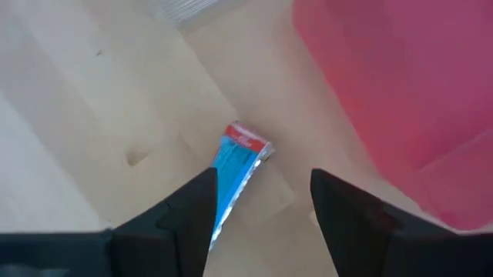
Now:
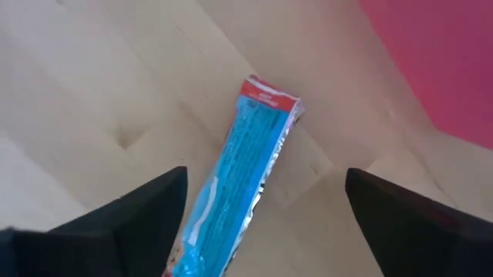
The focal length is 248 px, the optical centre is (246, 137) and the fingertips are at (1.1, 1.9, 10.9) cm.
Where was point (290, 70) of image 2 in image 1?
[265, 117]
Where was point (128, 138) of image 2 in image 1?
[134, 158]
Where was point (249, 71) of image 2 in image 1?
[232, 114]
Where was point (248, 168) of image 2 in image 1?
[220, 192]
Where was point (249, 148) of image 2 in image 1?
[224, 178]
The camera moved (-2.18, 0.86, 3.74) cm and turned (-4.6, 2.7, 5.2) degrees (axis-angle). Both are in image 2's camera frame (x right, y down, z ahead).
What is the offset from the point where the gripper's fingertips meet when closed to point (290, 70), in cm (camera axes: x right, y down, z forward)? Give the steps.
In image 1: (265, 117)
Lens distortion: small
Without the rotation = (265, 117) rotated by (4.6, -2.7, -5.2) degrees = (251, 96)
Disparity in x = 251 - 290 = -39 px
Pixels from centre = 251 - 246 = 5 px
Depth = (focal length * move right - pixels from centre * move ahead) / disparity = (248 * (-2.18) - 5 * 3.74) / (-39) = (-540.64 - 18.7) / (-39) = -559.34 / (-39) = 14.3 cm
Right of the camera = (x - centre x) * depth / focal length = (290 - 246) * 14.3 / 248 = 2.5 cm
Down from the camera = (y - centre y) * depth / focal length = (70 - 137) * 14.3 / 248 = -3.9 cm
From the fingertips = (right, down, depth) - fingertips = (2.5, -3.9, 14.3) - (1.1, 1.9, 10.9) = (1.4, -5.8, 3.4) cm
If I closed now, would that point be between the fingertips? no
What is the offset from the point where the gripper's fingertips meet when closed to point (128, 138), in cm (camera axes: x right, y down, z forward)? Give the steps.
In image 1: (134, 158)
Lens distortion: small
Without the rotation = (134, 158) rotated by (4.6, -2.7, -5.2) degrees = (122, 149)
Disparity in y = 149 - 138 = 11 px
Pixels from centre = 149 - 137 = 12 px
Depth = (focal length * move down - pixels from centre * move ahead) / disparity = (248 * 0.86 - 12 * 3.74) / 11 = (213.28 - 44.88) / 11 = 168.4 / 11 = 15.3 cm
Right of the camera = (x - centre x) * depth / focal length = (128 - 246) * 15.3 / 248 = -7.3 cm
Down from the camera = (y - centre y) * depth / focal length = (138 - 137) * 15.3 / 248 = 0.1 cm
From the fingertips = (right, down, depth) - fingertips = (-7.3, 0.1, 15.3) - (1.1, 1.9, 10.9) = (-8.4, -1.8, 4.4) cm
If I closed now, would that point be between the fingertips? no
